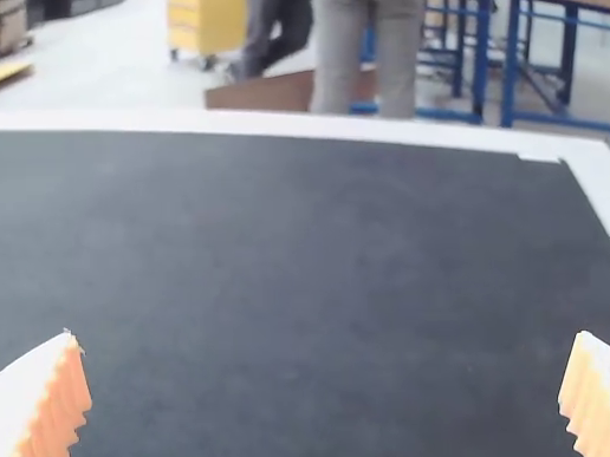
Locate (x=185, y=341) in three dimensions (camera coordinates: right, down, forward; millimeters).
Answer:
(-96, 90, 509)

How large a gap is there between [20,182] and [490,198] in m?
0.63

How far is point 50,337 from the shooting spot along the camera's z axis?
506 millimetres

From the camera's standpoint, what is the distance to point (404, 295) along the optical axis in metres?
0.58

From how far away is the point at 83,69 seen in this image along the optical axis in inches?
204.51

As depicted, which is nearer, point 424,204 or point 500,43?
point 424,204

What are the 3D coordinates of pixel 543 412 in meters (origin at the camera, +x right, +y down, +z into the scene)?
(0.173, 0.133, 0.430)

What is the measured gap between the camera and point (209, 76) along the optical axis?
4.80 m

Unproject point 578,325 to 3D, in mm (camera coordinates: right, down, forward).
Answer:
(246, 86, 536)

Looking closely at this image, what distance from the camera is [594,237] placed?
0.70 meters

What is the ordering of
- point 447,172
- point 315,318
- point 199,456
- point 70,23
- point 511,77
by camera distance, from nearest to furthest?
point 199,456 → point 315,318 → point 447,172 → point 511,77 → point 70,23

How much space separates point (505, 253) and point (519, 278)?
5.1 centimetres

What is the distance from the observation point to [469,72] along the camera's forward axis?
4.82m

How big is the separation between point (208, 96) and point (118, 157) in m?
2.29

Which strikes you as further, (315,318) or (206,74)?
(206,74)

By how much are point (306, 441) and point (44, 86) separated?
4.97m

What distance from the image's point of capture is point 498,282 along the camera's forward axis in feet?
1.98

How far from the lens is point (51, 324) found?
20.64 inches

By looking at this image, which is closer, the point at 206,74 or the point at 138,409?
the point at 138,409

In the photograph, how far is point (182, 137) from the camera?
1005mm

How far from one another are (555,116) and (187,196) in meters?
3.36

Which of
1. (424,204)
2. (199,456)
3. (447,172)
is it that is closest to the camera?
(199,456)

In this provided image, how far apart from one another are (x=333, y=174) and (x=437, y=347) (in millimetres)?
394
